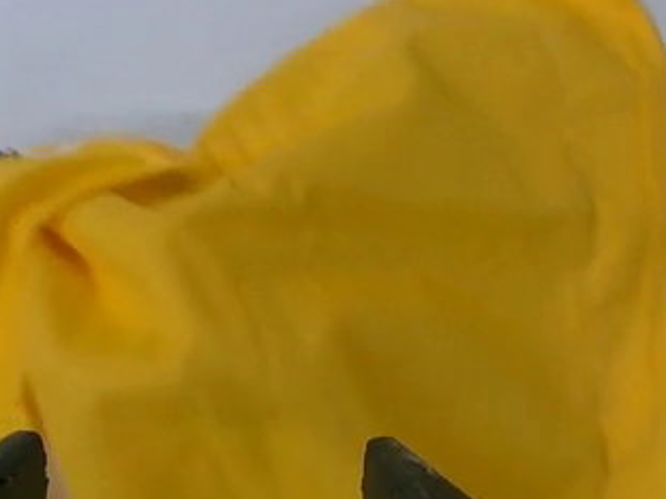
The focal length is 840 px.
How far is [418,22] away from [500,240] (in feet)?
0.309

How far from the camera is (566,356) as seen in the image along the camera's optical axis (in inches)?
11.86

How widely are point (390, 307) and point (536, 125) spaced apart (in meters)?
0.092

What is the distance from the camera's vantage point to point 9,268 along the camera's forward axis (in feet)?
1.033

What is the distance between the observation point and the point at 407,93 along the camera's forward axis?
0.312 meters

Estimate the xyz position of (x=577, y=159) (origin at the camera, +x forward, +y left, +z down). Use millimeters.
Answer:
(320, -87, -32)

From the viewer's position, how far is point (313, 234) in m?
0.282

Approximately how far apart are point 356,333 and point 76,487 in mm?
101

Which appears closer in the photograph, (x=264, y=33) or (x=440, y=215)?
(x=440, y=215)

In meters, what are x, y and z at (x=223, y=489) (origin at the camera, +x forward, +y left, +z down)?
(0.253, 0.034, 0.074)

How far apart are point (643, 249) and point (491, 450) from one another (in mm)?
90

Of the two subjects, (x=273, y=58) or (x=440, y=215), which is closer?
(x=440, y=215)

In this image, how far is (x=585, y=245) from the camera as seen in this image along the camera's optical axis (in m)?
0.310

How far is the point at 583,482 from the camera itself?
287mm

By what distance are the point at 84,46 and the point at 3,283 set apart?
200 mm

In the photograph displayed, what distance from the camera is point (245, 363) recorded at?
257 millimetres

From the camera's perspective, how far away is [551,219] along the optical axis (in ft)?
1.015

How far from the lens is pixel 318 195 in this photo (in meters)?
0.280

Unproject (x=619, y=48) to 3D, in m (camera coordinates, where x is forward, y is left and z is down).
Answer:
(0.334, -0.105, -0.073)

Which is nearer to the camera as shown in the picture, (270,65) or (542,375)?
(542,375)

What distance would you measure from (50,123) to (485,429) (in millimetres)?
307
